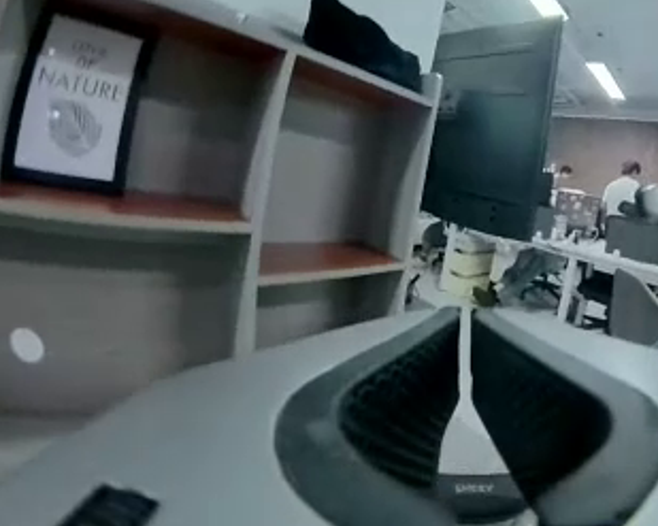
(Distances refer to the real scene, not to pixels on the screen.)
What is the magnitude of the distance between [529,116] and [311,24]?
685 millimetres

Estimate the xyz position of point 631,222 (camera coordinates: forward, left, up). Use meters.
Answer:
(1.519, -1.952, 0.129)

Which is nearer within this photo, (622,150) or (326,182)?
(326,182)

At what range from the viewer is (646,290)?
1.007 m

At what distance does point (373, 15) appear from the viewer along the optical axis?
484mm

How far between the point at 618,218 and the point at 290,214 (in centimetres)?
216.3

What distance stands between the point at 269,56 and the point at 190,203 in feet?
0.713

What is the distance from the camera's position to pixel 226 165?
1.615ft

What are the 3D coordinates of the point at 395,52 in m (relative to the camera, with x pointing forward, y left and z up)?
(0.439, -0.085, 0.333)

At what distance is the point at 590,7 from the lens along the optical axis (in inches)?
58.36

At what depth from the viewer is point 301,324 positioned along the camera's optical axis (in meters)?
0.659

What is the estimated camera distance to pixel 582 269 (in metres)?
2.053

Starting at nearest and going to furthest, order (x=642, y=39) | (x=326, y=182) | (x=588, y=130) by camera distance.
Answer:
1. (x=326, y=182)
2. (x=642, y=39)
3. (x=588, y=130)

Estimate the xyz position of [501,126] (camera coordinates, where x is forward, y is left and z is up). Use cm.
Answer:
(79.9, -49.8, 39.4)

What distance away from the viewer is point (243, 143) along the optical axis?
47.4 cm

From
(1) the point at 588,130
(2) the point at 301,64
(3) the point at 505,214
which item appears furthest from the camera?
(1) the point at 588,130

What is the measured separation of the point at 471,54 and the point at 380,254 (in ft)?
2.671

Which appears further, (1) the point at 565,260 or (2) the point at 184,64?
(1) the point at 565,260

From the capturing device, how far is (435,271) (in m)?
3.557

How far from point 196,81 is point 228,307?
1.093 ft

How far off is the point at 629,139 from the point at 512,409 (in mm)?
5014

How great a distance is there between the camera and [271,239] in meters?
0.572

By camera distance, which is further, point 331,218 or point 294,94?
point 331,218
